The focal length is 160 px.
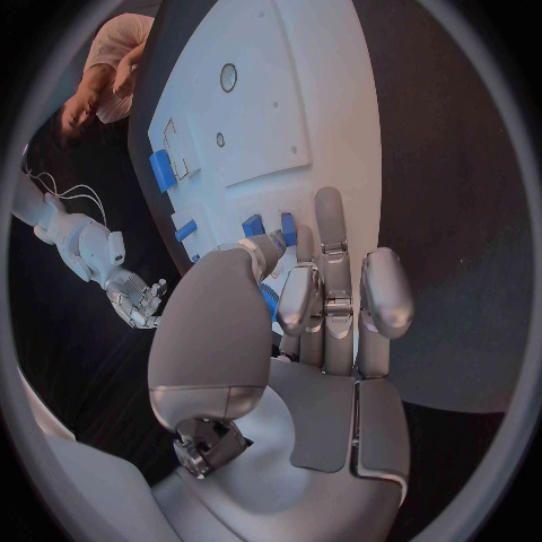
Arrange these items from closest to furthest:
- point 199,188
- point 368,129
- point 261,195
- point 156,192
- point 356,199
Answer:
point 368,129 < point 356,199 < point 261,195 < point 199,188 < point 156,192

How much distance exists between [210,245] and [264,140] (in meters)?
0.179

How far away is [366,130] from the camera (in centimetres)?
7.0

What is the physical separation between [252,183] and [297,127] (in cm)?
6.8

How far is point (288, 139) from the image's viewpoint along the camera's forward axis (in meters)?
0.095

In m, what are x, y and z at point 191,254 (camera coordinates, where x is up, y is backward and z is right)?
(0.031, -0.321, -0.189)

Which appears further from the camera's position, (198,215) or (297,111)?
(198,215)

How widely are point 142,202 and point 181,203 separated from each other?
45.8 centimetres

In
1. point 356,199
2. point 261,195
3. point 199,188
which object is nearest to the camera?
point 356,199

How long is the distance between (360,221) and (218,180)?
159 millimetres

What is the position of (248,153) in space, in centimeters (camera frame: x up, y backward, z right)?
(8.3, -11.8, -2.1)

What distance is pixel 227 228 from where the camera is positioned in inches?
7.98

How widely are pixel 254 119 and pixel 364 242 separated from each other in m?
0.119

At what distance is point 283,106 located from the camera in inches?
3.28

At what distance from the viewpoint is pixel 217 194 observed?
182mm

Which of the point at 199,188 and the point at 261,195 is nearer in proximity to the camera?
the point at 261,195

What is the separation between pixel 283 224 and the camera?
0.123 metres

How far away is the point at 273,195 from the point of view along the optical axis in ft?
0.423

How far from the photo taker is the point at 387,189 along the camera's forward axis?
8.4cm

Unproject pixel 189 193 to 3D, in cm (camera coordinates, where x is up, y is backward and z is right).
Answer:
(10.5, -22.2, -14.2)

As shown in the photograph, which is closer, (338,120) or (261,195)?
(338,120)

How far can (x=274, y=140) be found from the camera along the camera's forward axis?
101 mm

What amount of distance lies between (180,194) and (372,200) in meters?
0.298
